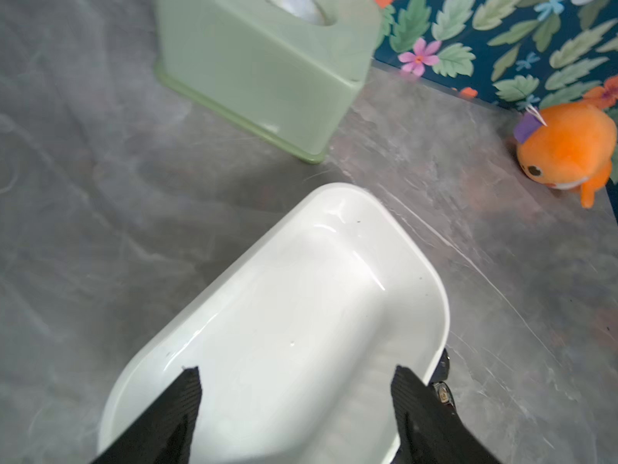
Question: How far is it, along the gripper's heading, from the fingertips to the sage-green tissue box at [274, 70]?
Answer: 182 millimeters

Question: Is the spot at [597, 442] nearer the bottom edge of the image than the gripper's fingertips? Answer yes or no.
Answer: Yes

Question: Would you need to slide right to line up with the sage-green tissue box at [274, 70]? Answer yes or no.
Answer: No

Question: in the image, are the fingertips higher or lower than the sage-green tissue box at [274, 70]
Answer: Lower

